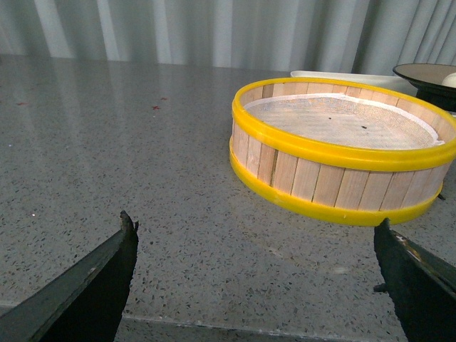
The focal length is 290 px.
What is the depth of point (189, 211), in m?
0.234
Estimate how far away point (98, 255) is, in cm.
7.9
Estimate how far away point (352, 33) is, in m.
0.678
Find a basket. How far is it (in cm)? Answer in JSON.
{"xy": [317, 176], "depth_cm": 21.4}
